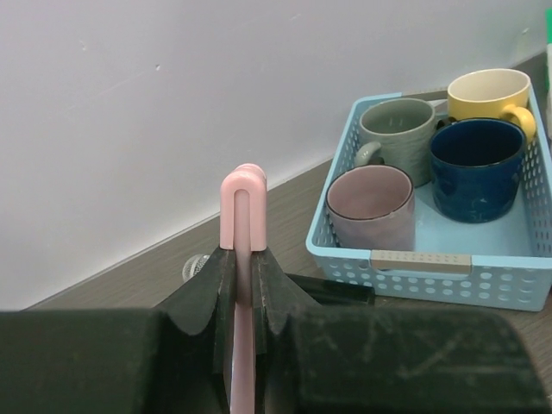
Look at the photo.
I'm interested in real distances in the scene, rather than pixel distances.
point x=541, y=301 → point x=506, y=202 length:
0.119 metres
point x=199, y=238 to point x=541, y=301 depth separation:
0.228 metres
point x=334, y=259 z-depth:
0.356 metres
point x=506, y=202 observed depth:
0.411 metres
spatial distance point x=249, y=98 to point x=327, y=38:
0.139 metres
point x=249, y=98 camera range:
0.537 metres
